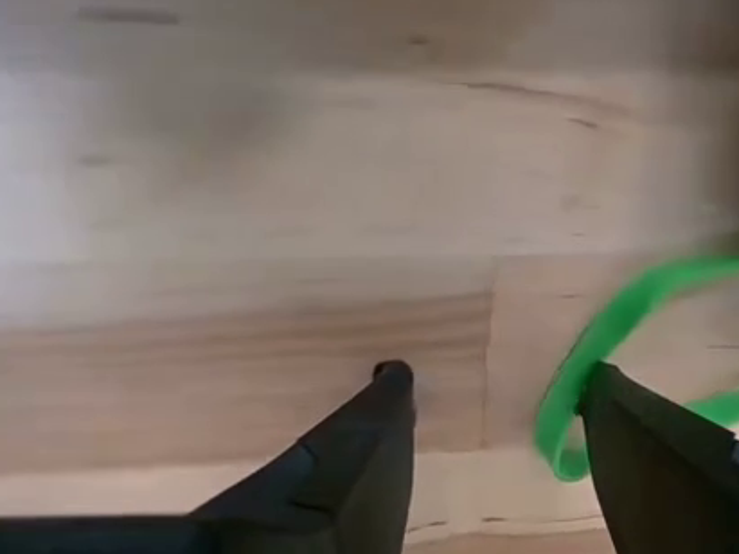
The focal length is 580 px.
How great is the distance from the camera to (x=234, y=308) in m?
0.09

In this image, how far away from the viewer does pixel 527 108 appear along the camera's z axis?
0.07m

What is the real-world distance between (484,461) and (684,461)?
0.04 metres

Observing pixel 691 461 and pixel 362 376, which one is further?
pixel 362 376

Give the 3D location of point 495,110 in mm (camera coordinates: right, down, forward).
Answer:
(16, -21, 74)

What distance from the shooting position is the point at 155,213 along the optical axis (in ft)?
0.26

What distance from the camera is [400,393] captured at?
9.1 cm

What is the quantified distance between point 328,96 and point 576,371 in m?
0.06

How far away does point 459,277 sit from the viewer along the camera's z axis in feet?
0.28

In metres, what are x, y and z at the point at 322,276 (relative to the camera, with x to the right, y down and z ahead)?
(-0.006, 0.000, 0.085)

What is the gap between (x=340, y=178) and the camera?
0.08 metres

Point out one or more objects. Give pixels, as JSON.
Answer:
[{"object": "green rubber band", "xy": [707, 337]}]

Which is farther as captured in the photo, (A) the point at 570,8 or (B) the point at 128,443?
(B) the point at 128,443

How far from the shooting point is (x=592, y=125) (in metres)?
0.07

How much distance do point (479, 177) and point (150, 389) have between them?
0.06 metres

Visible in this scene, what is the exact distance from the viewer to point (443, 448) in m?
0.10
